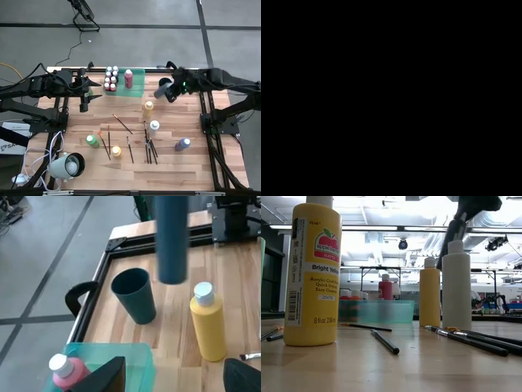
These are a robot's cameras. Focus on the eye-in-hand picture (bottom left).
[INFO] the dark round cup at (136, 296) grasp width: 6.9 centimetres
[INFO] the dark round cup at (136, 296) maximum length: 11.9 centimetres
[INFO] Euclidean the dark round cup at (136, 296)–the grey-blue paint bottle at (173, 233): 17.2 centimetres
[INFO] the dark round cup at (136, 296) depth value: 50.7 centimetres
